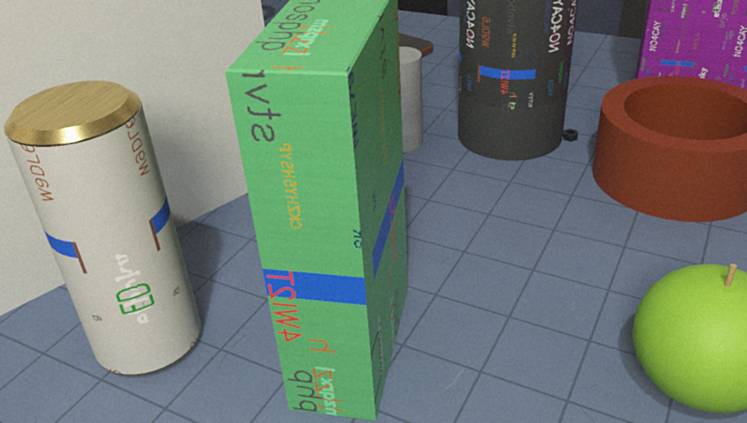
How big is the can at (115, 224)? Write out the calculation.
True size ≈ 13.8 cm
Opposite edges: (60, 85), (171, 364)
Size in pixels = √((171 − 60)² + (364 − 85)²) = 300 px
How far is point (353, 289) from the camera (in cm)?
26.3
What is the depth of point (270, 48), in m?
0.233
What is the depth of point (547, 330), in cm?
34.6
